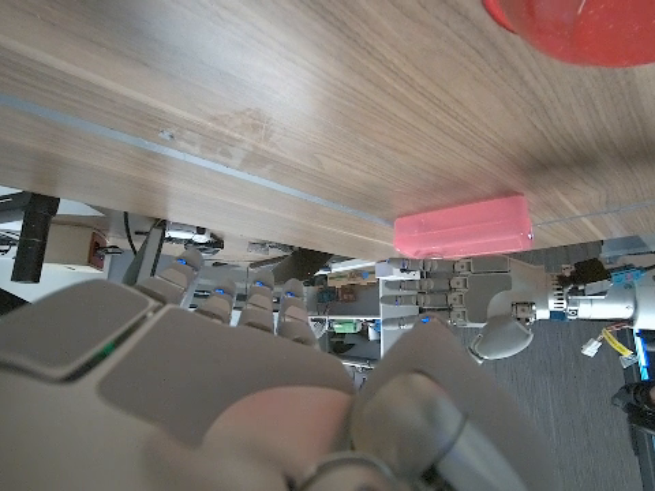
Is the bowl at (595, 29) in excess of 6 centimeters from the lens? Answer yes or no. yes
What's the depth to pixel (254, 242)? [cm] approximately 100.1 centimeters
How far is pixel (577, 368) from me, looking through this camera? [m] approximately 1.523 meters
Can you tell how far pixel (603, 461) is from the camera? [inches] approximately 55.2 inches
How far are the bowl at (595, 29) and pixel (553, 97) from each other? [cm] approximately 14.5 centimeters
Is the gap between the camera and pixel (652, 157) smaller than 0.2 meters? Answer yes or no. no
